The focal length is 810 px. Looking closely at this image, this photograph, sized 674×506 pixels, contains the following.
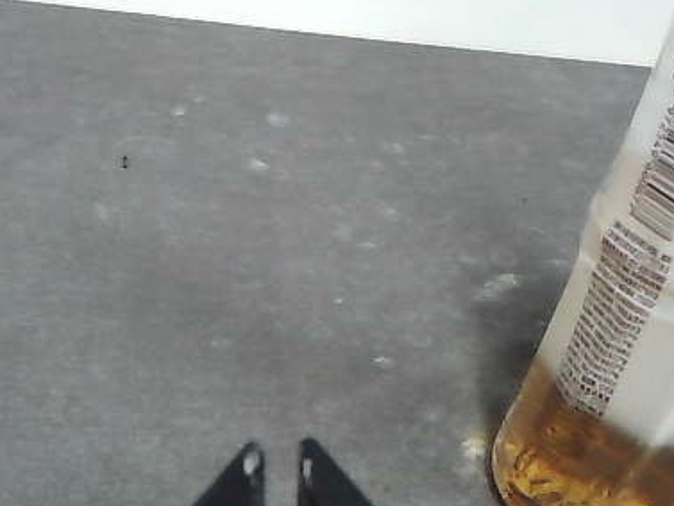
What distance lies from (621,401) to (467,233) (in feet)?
0.74

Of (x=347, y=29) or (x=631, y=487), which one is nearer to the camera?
(x=631, y=487)

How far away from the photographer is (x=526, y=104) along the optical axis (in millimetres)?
639

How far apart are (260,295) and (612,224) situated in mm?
190

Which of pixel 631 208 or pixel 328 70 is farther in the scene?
pixel 328 70

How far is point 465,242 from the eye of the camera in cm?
43.7

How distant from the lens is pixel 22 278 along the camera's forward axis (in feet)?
1.12

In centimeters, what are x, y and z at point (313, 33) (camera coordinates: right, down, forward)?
(-2.1, -19.1, 70.8)

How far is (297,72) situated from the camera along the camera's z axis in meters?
0.62

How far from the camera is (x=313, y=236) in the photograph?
1.357 ft

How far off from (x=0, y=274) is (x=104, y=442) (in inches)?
4.33

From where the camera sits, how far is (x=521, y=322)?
1.245 ft

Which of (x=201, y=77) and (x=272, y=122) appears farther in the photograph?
(x=201, y=77)

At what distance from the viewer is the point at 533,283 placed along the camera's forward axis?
41.2cm

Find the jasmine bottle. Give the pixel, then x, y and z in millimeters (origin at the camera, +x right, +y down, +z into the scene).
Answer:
(671,251), at (79, 0, 199)

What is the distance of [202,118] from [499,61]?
0.32 m

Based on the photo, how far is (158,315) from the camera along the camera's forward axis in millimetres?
337

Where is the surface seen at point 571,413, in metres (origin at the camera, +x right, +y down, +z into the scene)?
(0.066, 0.046, 0.235)
